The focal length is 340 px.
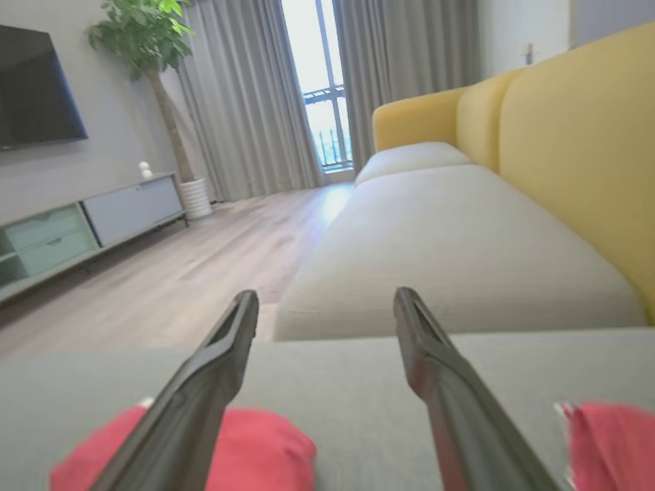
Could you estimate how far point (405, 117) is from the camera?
255.2cm

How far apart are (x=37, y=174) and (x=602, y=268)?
9.317ft

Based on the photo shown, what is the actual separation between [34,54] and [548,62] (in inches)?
112.95

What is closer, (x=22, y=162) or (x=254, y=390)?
(x=254, y=390)

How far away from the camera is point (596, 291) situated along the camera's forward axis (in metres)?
0.45

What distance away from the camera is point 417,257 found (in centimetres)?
59.0

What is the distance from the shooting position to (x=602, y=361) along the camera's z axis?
0.946ft

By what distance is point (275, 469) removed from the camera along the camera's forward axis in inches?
7.29

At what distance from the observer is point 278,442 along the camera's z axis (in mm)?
202

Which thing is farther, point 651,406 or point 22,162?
point 22,162

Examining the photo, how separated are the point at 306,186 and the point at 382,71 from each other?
1.35m

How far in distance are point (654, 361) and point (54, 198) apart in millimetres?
2894

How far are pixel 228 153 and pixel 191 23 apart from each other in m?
1.29

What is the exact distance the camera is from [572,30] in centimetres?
134.3

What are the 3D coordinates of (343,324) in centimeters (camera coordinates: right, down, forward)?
(2.5, 12.4, 51.7)

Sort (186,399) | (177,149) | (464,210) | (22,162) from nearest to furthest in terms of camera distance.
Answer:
(186,399)
(464,210)
(22,162)
(177,149)

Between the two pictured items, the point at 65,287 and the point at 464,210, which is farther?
the point at 65,287

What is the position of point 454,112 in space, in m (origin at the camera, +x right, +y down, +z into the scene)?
(0.880, -0.921, 2.418)

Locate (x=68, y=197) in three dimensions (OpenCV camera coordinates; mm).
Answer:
(-1802, -337, 2299)

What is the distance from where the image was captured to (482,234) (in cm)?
63.6

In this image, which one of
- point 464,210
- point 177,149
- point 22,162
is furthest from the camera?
point 177,149

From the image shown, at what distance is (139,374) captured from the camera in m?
0.39

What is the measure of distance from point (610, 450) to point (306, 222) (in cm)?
228.1
